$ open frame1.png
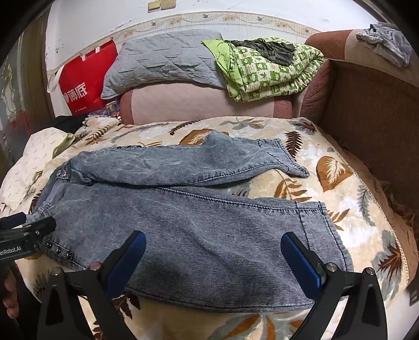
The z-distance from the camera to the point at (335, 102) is 0.49 meters.
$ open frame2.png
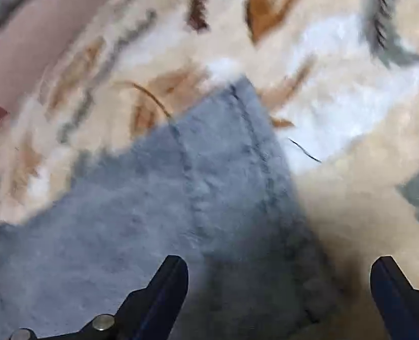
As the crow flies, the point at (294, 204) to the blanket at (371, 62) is 0.11 meters.
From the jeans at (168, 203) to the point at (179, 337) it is 0.09 meters.
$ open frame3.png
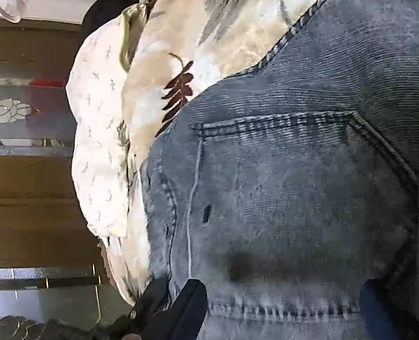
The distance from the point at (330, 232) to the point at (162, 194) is 0.14 meters.
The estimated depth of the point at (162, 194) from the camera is 0.22 meters.
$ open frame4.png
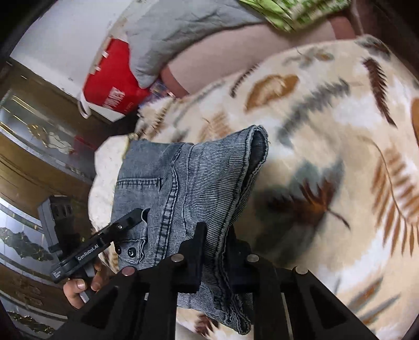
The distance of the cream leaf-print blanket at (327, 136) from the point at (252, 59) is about 0.41 meters.
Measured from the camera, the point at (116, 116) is 1.14 meters away.
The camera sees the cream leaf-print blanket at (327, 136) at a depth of 0.19 meters.
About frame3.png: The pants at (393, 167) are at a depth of 0.10 meters.
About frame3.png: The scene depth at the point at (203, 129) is 0.18 meters.
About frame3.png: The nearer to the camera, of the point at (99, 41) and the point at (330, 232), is the point at (330, 232).
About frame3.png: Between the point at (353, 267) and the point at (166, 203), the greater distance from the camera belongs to the point at (166, 203).
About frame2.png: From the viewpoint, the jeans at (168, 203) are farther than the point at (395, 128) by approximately 0.06 meters.
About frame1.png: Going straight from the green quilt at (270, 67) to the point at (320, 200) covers 0.49 meters.
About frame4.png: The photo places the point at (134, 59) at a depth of 0.47 meters.
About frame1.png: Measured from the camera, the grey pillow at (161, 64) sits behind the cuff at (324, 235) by 0.37 meters.
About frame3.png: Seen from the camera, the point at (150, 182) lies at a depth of 0.24 meters.
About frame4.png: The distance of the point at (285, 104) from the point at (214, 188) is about 0.25 meters.
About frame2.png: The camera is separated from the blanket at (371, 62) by 0.18 meters.
